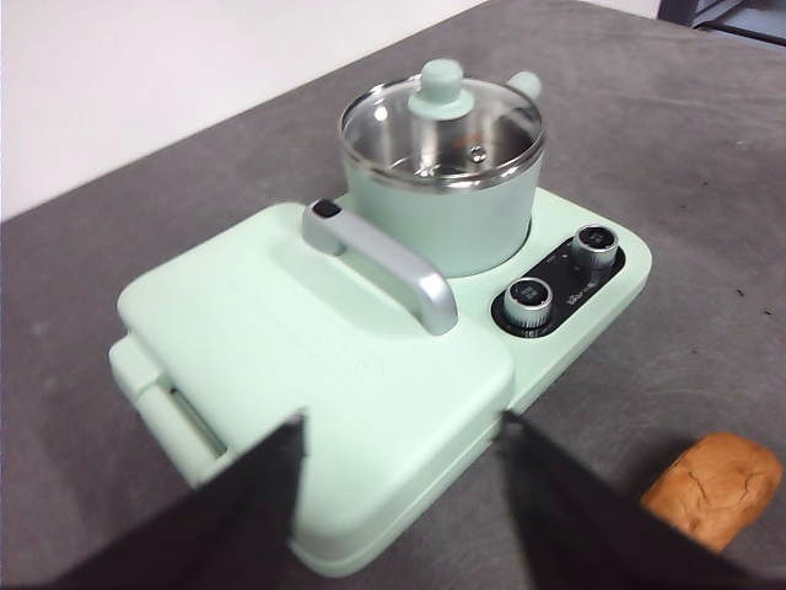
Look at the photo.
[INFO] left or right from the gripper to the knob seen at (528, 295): right
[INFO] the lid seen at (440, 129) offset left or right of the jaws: right by 2.7 cm
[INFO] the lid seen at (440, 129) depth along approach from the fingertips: 33.1 cm
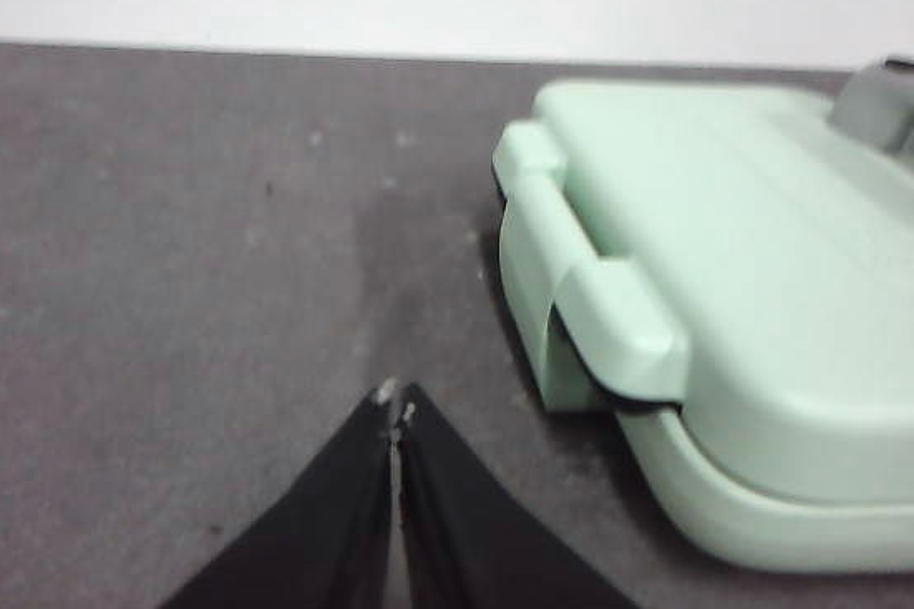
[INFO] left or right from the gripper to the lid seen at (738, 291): right
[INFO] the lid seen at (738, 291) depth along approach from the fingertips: 10.9 cm
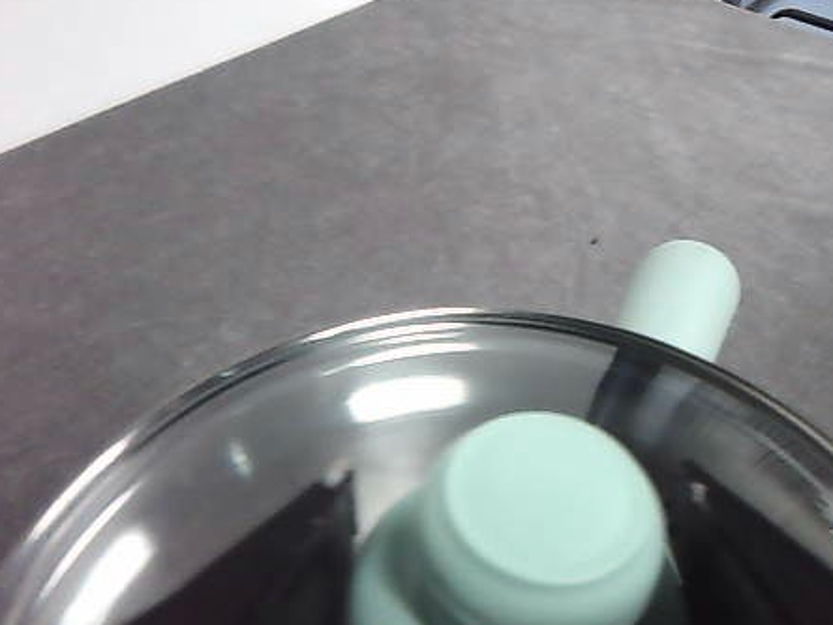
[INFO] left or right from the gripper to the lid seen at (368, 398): left
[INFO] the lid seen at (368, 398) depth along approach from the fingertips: 4.1 cm
